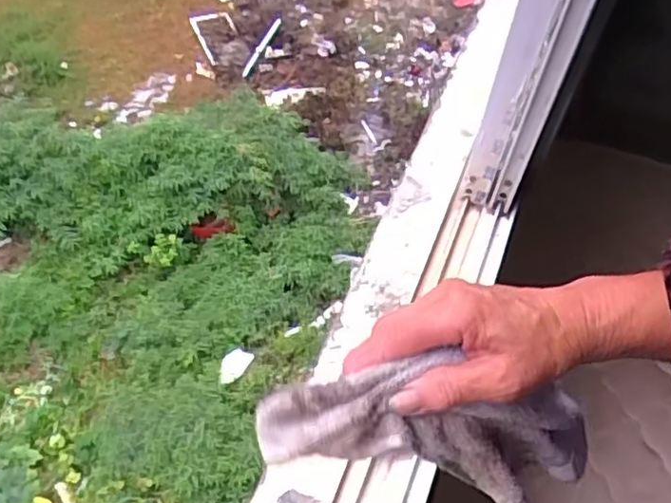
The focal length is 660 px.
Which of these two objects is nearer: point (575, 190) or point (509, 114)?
point (509, 114)

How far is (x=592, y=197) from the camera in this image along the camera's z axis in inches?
65.34

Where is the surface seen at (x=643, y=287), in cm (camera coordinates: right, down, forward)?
(17.8, 2.1, 38.3)

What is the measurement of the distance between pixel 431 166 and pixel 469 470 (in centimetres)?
45.2

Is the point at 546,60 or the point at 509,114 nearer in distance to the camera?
the point at 546,60

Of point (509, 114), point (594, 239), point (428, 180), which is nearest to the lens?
point (509, 114)

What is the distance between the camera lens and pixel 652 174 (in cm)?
168.3

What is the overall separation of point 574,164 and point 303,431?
4.558 ft

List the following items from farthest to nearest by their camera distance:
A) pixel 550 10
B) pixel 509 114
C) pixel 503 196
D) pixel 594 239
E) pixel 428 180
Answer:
pixel 594 239 → pixel 428 180 → pixel 503 196 → pixel 509 114 → pixel 550 10

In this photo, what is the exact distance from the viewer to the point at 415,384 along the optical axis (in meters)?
0.373

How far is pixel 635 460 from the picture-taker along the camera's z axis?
44.03 inches

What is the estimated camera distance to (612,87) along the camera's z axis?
4.854 feet

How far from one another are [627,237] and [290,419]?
5.062 feet

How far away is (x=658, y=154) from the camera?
1.687 m

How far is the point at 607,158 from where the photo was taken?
5.333 feet

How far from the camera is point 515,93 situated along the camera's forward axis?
0.600 meters

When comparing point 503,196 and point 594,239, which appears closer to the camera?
point 503,196

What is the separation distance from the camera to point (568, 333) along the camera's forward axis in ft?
1.203

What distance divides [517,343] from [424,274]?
317 mm

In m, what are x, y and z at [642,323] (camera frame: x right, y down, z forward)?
(0.172, 0.040, 0.369)

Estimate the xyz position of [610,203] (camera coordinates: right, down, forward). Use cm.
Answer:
(69.8, -12.1, 167.9)

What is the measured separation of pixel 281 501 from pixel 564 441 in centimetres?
24.2

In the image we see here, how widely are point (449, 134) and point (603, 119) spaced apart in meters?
0.874
